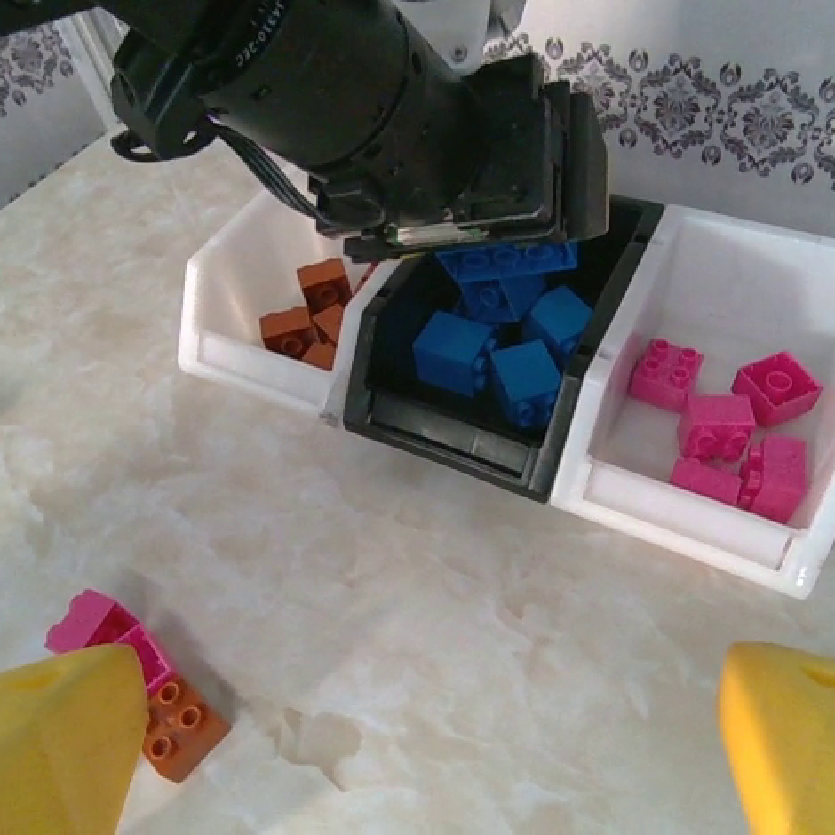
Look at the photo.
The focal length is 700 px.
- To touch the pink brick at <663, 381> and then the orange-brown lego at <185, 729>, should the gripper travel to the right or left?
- Left
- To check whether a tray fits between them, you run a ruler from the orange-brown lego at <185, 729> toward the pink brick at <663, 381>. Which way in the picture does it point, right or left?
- Right
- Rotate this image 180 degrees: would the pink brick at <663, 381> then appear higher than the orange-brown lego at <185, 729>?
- No
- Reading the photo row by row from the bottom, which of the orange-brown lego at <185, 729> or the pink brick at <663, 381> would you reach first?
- The orange-brown lego
